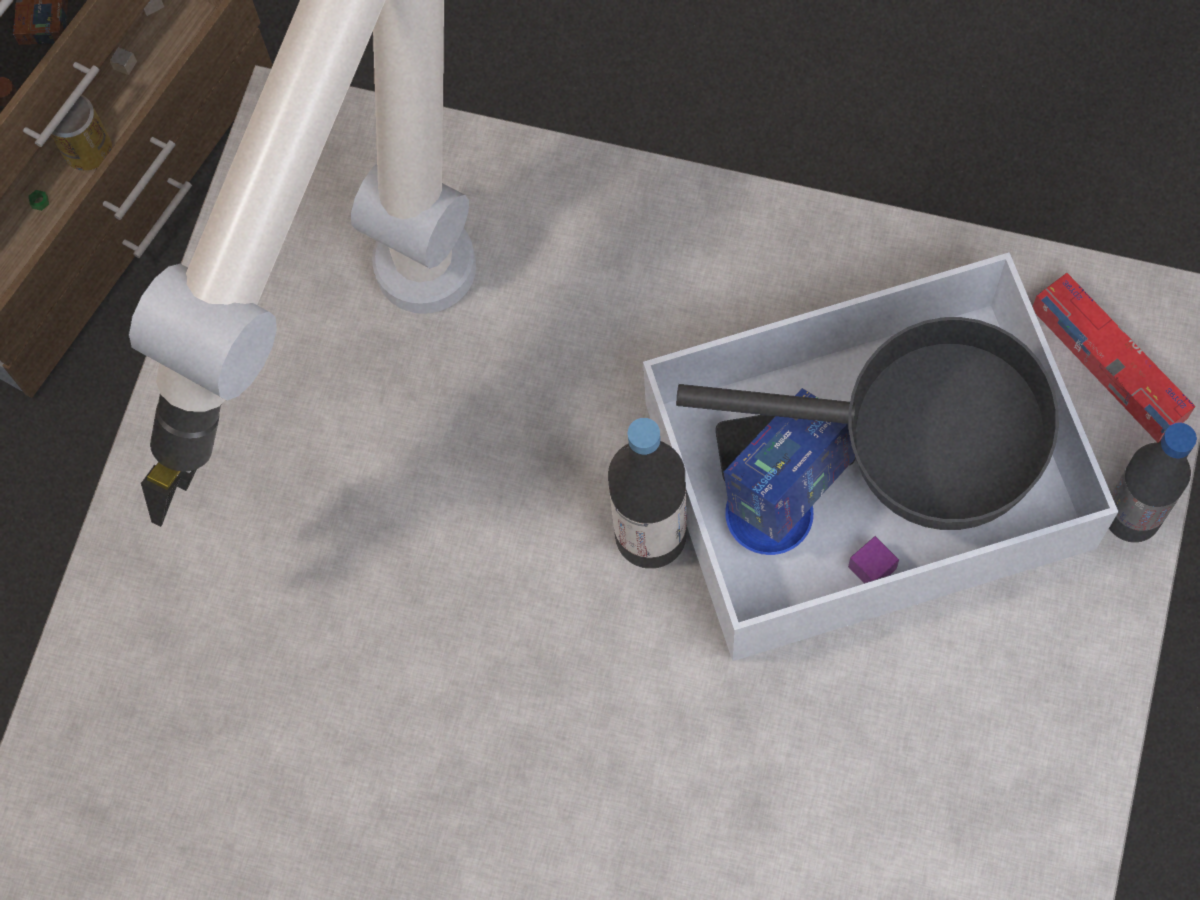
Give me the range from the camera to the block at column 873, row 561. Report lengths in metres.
2.13 m

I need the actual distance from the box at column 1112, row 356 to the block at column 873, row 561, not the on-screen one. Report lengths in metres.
0.35 m

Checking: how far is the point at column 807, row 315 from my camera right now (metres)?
2.14 m

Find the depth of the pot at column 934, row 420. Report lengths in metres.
2.10 m

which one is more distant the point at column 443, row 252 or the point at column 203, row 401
The point at column 443, row 252

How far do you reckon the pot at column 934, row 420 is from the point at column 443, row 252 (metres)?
0.54 m

